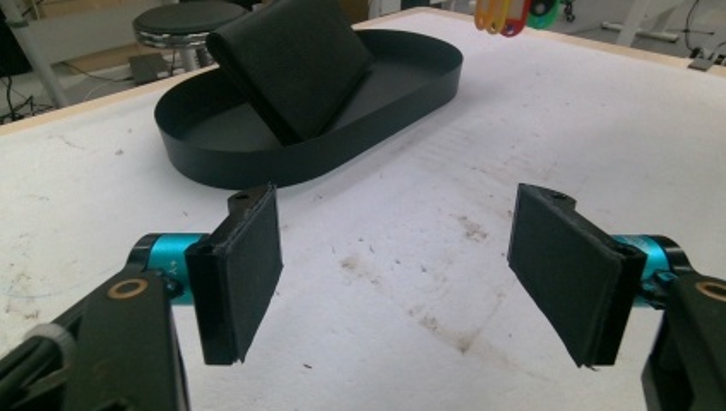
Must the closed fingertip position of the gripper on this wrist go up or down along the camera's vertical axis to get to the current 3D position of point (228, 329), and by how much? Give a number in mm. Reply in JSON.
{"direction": "down", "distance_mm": 19}

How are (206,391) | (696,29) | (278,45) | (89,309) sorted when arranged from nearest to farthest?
(89,309)
(206,391)
(278,45)
(696,29)

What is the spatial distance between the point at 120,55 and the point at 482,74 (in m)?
2.269

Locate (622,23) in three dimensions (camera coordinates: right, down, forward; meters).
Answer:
(1.921, -1.354, 2.732)

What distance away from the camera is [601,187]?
0.824 feet

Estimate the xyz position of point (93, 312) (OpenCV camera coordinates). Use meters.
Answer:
(-0.046, 0.018, 0.063)

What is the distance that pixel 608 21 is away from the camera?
278.0 cm

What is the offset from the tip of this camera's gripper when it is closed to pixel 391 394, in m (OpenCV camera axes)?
(0.002, 0.068, 0.033)

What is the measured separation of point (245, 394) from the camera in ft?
0.479

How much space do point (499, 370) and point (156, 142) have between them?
28.4 centimetres

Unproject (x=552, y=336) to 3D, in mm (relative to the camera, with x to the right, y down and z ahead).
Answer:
(85, 59, 166)

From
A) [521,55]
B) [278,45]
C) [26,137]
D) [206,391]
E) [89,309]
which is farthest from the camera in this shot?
[521,55]

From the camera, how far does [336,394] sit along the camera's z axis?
147 mm

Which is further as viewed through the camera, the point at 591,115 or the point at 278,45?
the point at 591,115

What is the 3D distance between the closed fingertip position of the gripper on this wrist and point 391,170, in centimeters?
15.5

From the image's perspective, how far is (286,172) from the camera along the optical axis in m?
0.241

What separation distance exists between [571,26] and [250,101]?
3258mm

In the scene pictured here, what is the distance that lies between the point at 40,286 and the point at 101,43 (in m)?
1.697

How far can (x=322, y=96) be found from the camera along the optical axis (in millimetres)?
305

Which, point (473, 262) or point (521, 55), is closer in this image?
point (473, 262)

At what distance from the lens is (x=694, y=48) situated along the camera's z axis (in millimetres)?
2318

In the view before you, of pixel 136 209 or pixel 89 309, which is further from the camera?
pixel 136 209

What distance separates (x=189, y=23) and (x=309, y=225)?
39.48 inches

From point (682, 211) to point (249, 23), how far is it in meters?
0.309

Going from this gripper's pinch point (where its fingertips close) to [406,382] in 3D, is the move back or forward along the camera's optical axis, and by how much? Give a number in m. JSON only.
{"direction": "forward", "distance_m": 0.037}

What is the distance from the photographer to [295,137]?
0.269 m

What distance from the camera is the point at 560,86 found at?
38.2 centimetres
